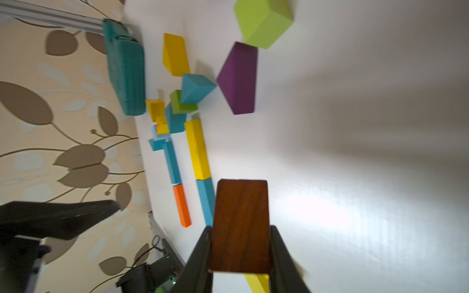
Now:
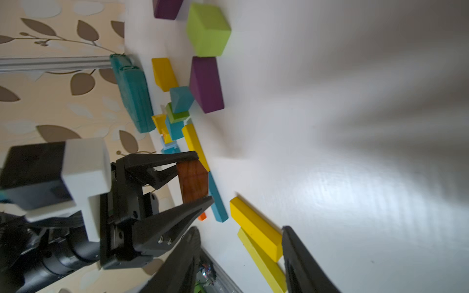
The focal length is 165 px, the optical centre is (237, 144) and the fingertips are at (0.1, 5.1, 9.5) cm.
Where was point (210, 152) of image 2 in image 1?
[214, 156]
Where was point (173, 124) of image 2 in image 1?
[175, 115]
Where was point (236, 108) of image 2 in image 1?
[266, 115]
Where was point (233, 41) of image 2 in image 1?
[290, 33]
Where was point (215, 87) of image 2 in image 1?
[250, 84]
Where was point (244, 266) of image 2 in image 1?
[232, 288]
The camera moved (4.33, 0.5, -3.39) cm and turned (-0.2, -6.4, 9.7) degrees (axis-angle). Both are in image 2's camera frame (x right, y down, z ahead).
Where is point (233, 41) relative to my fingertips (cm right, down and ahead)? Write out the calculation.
In image 1: (290, 33)
Lens distortion: small
With the camera's turn undone = (290, 33) rotated by (0.2, 6.4, -9.7) degrees = (291, 19)
Disparity in x = 291 - 233 = 58 px
Pixels from centre = 291 - 237 = 54 px
Depth = (focal length * move right - pixels from centre * move ahead) / disparity = (165 * 4.33 - 54 * (-3.39)) / 58 = (714.45 - (-183.06)) / 58 = 897.51 / 58 = 15.5 cm
Right of the camera ≈ -0.3 cm
Down from the camera ≈ -9.1 cm
From the fingertips = (right, down, depth) - fingertips = (-0.3, -9.1, 15.5) - (0.1, 5.1, 9.5) = (-0.4, -14.2, 6.0) cm
If I closed now, would that point be between the fingertips? no
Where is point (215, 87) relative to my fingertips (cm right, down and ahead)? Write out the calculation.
In image 1: (250, 84)
Lens distortion: small
With the camera's turn undone = (250, 84) rotated by (0.2, 6.4, -9.7) degrees = (258, 80)
Disparity in x = 258 - 215 = 43 px
Pixels from centre = 258 - 237 = 21 px
Depth = (focal length * move right - pixels from centre * move ahead) / disparity = (165 * 4.33 - 21 * (-3.39)) / 43 = (714.45 - (-71.19)) / 43 = 785.64 / 43 = 18.3 cm
Right of the camera ≈ -2.4 cm
Down from the camera ≈ -5.9 cm
From the fingertips = (right, down, depth) - fingertips = (-2.4, -5.9, 18.3) - (0.1, 5.1, 9.5) = (-2.5, -11.0, 8.8) cm
If I closed now, would that point be between the fingertips? no
